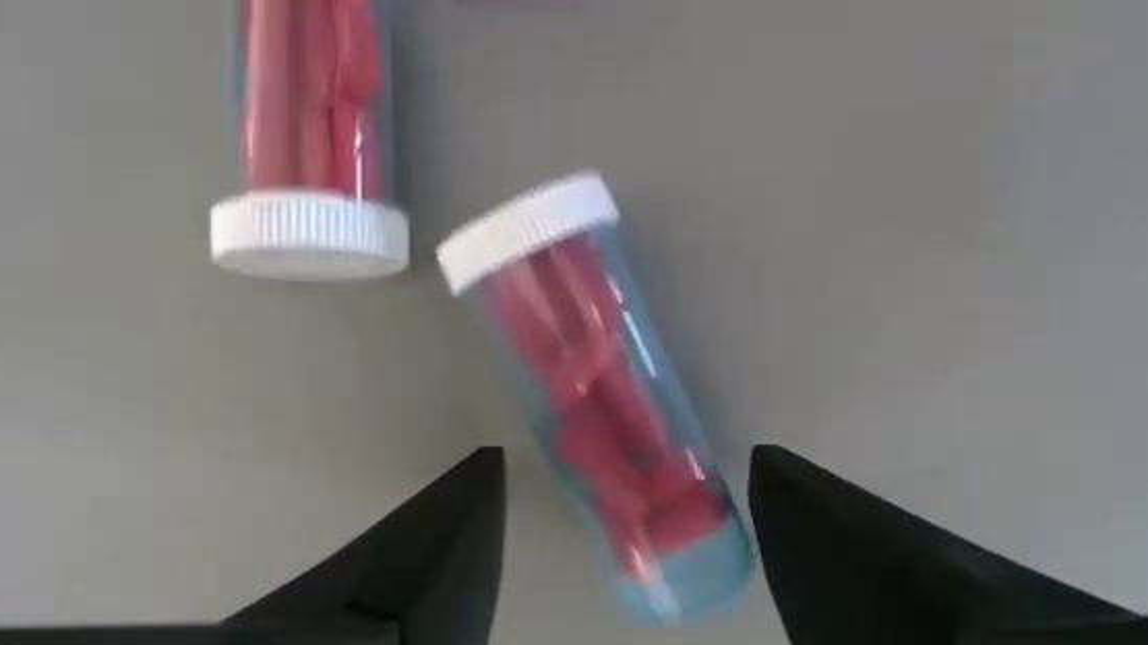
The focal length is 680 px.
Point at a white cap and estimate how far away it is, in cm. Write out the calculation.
Position in the image: (557, 209)
Edges: (440, 266), (606, 191)
Size in pixels = √((606 - 440)² + (266 - 191)²) = 182 px
Physical size ≈ 2.5 cm
Depth = focal length · physical size / size in pixels = 680 · 2.5 / 182 = 9.3 cm
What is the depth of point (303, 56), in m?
0.098
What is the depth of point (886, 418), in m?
0.121
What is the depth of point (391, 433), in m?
0.112
